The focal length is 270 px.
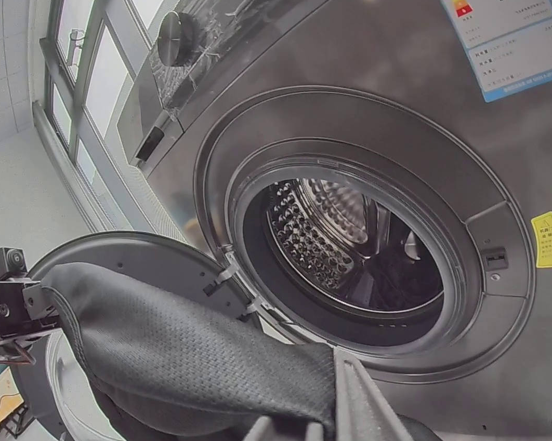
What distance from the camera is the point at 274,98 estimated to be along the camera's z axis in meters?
0.236

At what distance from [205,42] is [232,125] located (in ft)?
0.296

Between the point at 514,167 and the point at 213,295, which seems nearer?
the point at 514,167

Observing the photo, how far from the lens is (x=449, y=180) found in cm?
18.4

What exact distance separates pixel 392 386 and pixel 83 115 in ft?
10.319

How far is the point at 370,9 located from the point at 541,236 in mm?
215

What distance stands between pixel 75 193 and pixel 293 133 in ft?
13.196

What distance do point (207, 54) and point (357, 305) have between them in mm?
444

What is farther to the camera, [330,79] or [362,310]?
[362,310]

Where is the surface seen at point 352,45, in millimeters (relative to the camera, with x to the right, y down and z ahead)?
(51, -127, 167)

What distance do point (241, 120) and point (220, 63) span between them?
6.2 centimetres

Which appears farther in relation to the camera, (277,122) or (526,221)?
(277,122)

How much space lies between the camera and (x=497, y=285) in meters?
0.199

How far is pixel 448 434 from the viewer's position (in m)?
0.395

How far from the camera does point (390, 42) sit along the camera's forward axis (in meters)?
0.151

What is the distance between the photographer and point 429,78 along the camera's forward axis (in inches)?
5.87

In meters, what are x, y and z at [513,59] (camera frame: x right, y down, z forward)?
(0.141, -0.099, 0.108)

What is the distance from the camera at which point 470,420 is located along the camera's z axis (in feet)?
1.091

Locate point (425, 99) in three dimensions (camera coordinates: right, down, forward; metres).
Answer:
(0.102, -0.085, 0.159)

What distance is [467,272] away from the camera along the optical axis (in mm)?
215

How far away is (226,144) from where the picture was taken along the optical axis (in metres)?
0.312

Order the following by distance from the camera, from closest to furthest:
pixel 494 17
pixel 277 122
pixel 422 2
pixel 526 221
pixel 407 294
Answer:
pixel 494 17, pixel 422 2, pixel 526 221, pixel 277 122, pixel 407 294

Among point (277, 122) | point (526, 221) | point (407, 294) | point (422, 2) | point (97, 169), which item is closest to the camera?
point (422, 2)
